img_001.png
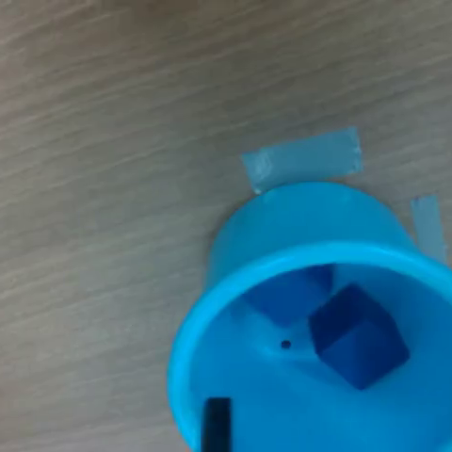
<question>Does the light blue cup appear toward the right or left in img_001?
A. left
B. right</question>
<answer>B</answer>
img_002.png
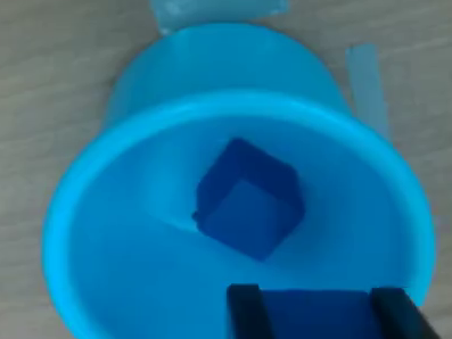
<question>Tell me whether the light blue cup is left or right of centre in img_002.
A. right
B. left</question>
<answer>B</answer>
